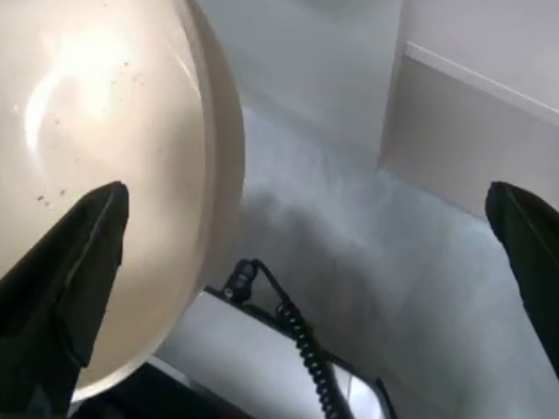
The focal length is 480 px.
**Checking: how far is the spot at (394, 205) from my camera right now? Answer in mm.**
Close to 720 mm.

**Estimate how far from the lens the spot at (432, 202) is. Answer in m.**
0.694 m.

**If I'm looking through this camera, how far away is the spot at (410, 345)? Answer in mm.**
I'd say 691 mm.

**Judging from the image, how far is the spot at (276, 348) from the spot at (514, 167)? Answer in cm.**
I'd say 36.1 cm.

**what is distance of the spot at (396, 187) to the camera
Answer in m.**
Estimated at 0.727 m.

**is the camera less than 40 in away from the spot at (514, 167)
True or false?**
true

